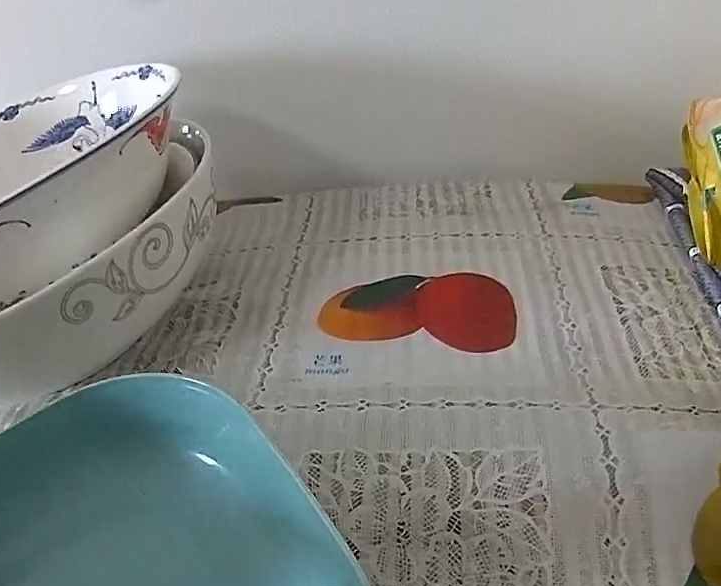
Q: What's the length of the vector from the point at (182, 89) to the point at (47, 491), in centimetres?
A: Just about 25.9 centimetres.
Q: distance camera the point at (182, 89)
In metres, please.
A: Maybe 0.346 metres.
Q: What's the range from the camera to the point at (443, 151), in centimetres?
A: Depth: 36.1 centimetres.
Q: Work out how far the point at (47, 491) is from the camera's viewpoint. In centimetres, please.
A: 16.1 centimetres.
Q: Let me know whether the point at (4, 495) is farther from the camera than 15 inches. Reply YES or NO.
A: NO
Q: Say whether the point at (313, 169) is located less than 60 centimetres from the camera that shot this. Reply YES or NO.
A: YES
